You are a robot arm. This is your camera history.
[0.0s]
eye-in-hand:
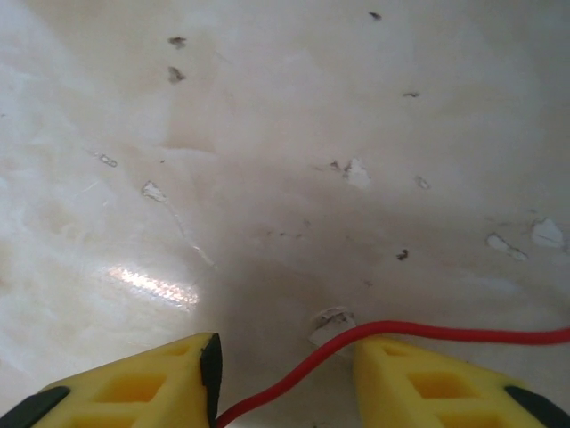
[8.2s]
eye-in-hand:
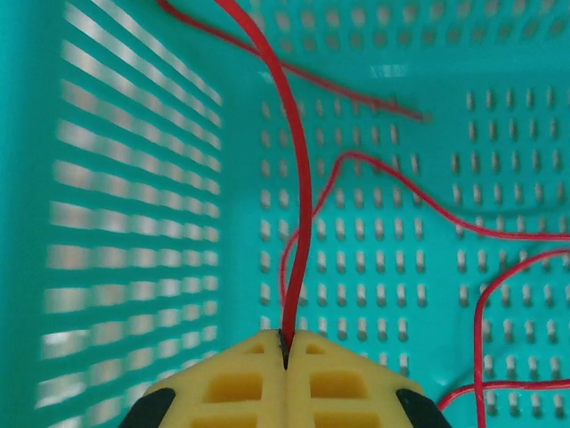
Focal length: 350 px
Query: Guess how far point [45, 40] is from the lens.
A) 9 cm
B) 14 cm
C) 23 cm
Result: A
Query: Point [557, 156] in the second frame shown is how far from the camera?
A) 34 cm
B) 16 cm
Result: B
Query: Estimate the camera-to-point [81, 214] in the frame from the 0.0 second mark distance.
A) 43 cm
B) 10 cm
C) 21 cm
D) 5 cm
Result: B
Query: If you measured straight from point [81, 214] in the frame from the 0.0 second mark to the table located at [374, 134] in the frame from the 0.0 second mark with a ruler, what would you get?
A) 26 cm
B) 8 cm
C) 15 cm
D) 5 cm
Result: B
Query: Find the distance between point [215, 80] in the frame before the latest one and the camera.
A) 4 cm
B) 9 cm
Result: B
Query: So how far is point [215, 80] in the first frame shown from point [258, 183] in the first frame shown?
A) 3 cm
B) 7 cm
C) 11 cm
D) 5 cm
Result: A
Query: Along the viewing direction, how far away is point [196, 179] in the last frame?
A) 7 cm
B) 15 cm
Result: B
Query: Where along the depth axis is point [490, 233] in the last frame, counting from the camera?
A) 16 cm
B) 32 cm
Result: A
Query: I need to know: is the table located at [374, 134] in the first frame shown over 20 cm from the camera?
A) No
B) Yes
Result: A
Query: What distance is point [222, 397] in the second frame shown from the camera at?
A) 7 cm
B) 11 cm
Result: A
